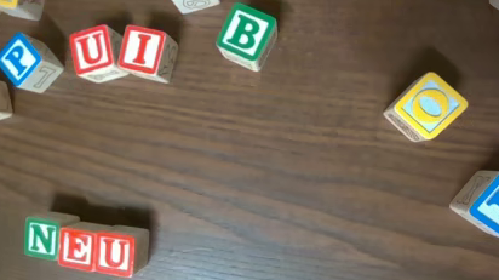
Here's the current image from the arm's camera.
<question>Compared to 0.08 metres, is the green-framed cube @ <248, 32> wider? Write 1 for yes and 0 for no.</question>
<answer>0</answer>
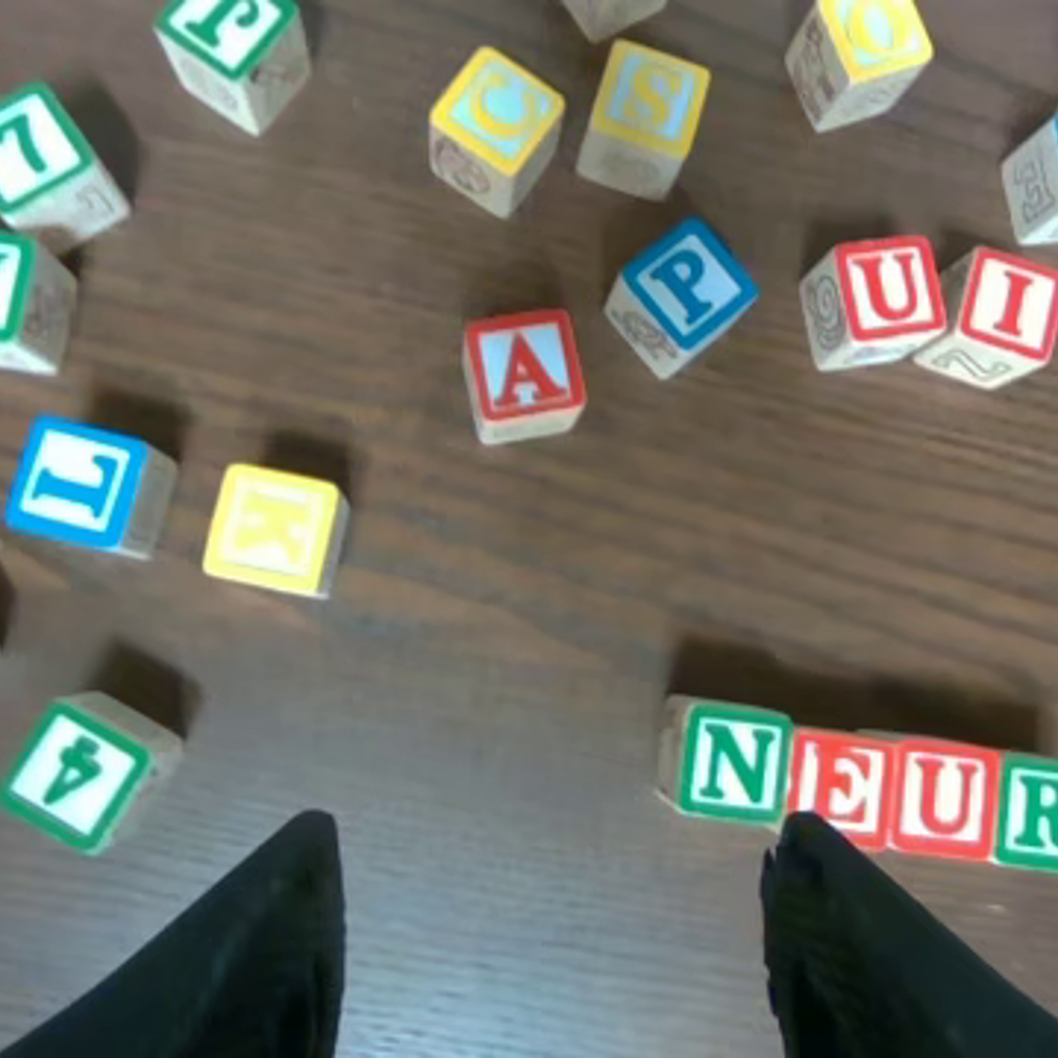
<question>Compared to 0.048 metres, is the yellow-faced cube @ <277, 539> wider? Write 1 for yes and 0 for no.</question>
<answer>0</answer>
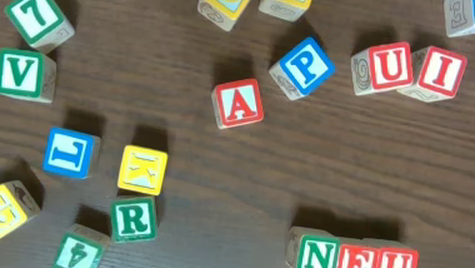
<question>Compared to 0.02 metres, is the yellow cube @ <144, 163> wider? Write 1 for yes and 0 for no.</question>
<answer>1</answer>
